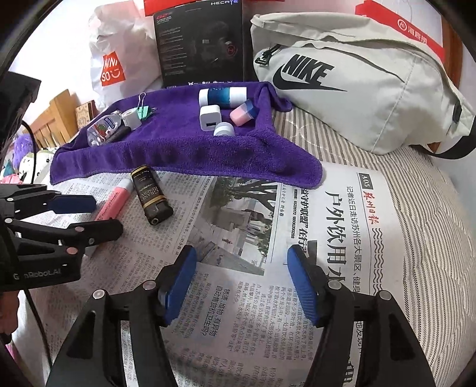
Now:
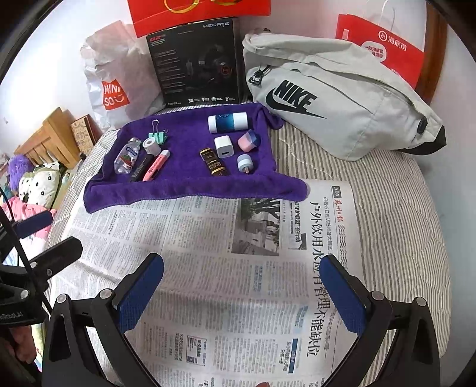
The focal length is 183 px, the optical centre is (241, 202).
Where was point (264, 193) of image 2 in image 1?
[254, 168]
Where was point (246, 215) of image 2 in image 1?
[220, 199]
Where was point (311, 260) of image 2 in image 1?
hidden
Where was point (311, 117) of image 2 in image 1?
[327, 92]
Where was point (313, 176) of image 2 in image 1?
[330, 160]
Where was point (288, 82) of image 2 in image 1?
[299, 56]
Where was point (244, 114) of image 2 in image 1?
[244, 89]
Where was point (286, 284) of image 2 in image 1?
[271, 329]
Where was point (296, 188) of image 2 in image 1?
[304, 161]
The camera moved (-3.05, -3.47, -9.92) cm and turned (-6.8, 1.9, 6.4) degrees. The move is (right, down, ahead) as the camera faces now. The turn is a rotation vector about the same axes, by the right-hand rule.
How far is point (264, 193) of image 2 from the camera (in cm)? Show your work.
Same point in image 1: (254, 168)
Lens distortion: small
With the camera's turn undone = (254, 168) rotated by (6.8, -1.9, -6.4) degrees = (243, 144)
Parallax in y = 144 - 193 = -49 px
Pixels from centre = 144 - 202 = -58 px
Depth = (focal length * move down - pixels from centre * move ahead) / parallax = (183 * (-3.47) - (-58) * (-9.92)) / (-49) = (-635.01 - 575.36) / (-49) = -1210.37 / (-49) = 24.7 cm
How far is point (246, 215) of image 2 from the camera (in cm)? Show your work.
Same point in image 1: (220, 199)
Lens distortion: small
With the camera's turn undone = (220, 199) rotated by (6.8, -1.9, -6.4) degrees = (212, 180)
Parallax in y = 180 - 215 = -35 px
Pixels from centre = 180 - 202 = -22 px
Depth = (focal length * move down - pixels from centre * move ahead) / parallax = (183 * (-3.47) - (-22) * (-9.92)) / (-35) = (-635.01 - 218.24) / (-35) = -853.25 / (-35) = 24.4 cm
